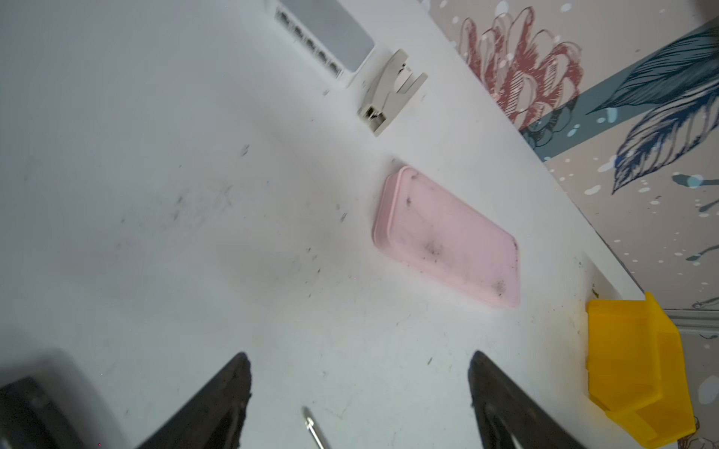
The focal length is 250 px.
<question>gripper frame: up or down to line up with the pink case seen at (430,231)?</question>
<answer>down</answer>
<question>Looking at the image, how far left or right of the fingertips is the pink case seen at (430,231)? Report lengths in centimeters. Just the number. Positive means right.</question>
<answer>7.4</answer>
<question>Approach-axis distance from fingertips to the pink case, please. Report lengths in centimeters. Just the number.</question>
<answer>15.4</answer>
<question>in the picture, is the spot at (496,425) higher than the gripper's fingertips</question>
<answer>no</answer>
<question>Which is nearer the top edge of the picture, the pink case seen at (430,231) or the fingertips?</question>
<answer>the pink case seen at (430,231)</answer>
